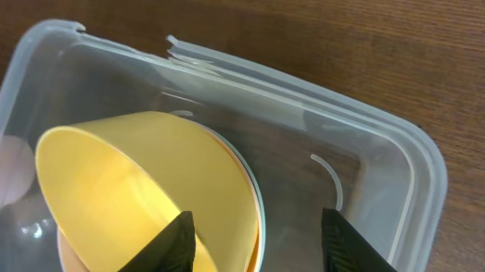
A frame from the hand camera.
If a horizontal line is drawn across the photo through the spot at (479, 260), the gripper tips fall above it.
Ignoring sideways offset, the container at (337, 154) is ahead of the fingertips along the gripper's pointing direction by 9.6 cm.
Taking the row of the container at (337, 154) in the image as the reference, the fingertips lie below it.
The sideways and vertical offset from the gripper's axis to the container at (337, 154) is 5.6 cm to the right and 3.2 cm down.
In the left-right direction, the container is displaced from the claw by 5.6 cm to the right.
